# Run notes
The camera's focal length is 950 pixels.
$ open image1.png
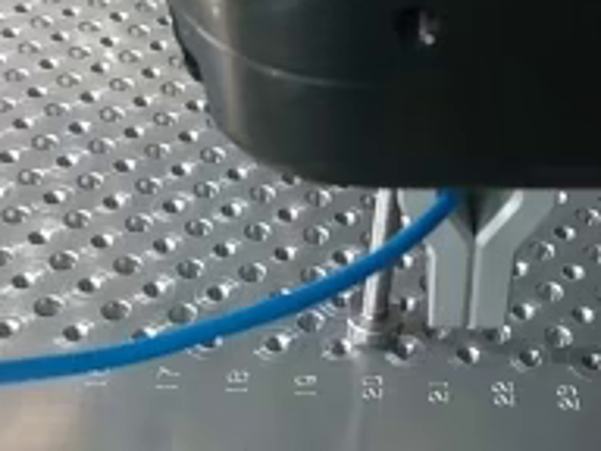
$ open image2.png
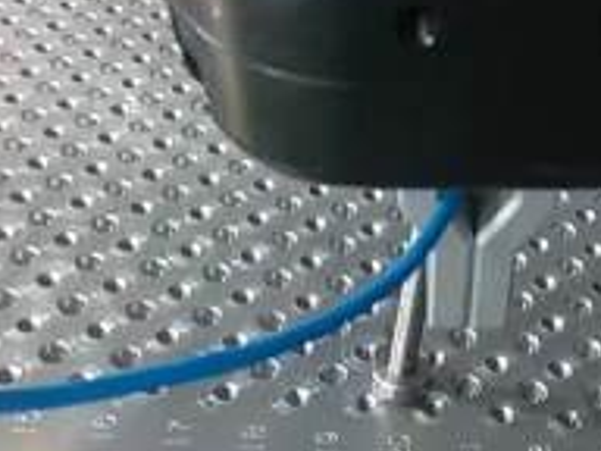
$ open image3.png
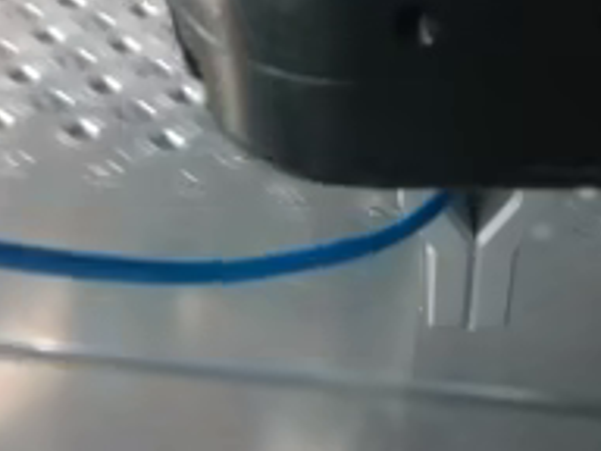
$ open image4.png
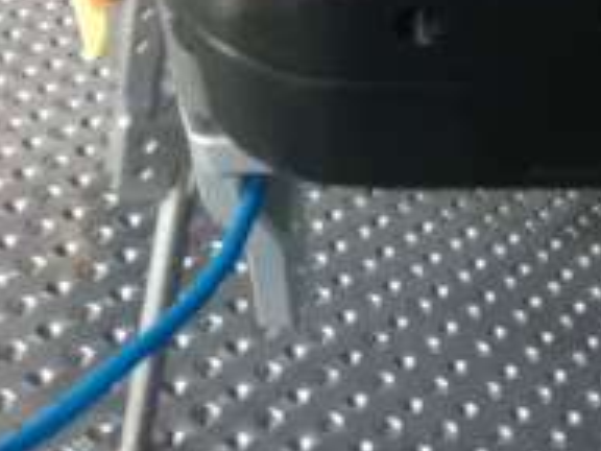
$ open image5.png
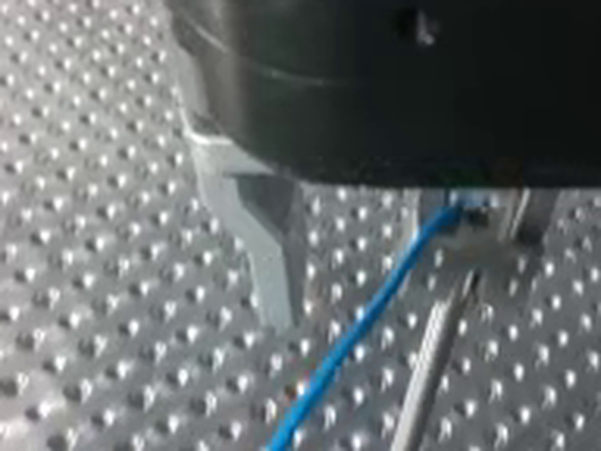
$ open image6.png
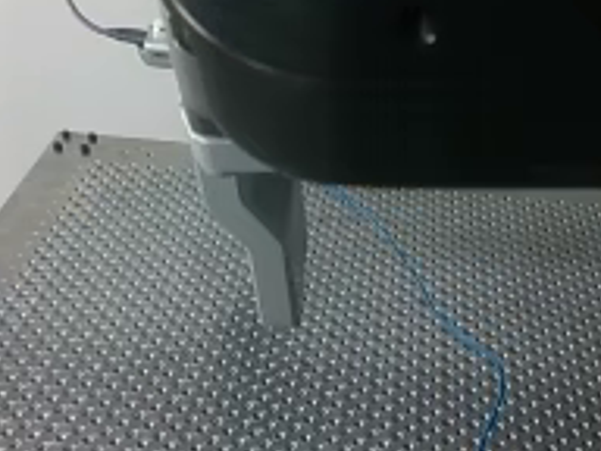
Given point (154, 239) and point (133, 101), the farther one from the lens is point (133, 101).
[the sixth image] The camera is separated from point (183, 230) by 97.9 centimetres.
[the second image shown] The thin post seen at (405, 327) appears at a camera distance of 26.0 centimetres.
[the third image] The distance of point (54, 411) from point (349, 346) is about 5.5 centimetres.
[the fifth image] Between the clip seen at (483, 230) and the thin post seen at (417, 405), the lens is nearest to the clip.
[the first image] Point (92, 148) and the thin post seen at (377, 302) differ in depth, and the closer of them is the thin post seen at (377, 302).
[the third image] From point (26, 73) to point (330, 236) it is 9.6 centimetres.
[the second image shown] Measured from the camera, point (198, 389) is 27.2 centimetres away.
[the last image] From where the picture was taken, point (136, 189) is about 104.6 centimetres away.
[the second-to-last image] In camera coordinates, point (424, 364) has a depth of 23.6 centimetres.
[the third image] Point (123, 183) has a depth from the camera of 21.9 centimetres.
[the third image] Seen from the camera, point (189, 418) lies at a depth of 17.0 centimetres.
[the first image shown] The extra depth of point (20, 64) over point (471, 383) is 11.2 centimetres.
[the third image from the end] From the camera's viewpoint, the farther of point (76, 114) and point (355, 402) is point (76, 114).
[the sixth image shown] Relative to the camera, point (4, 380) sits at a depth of 78.1 centimetres.
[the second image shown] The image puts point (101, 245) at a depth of 31.9 centimetres.
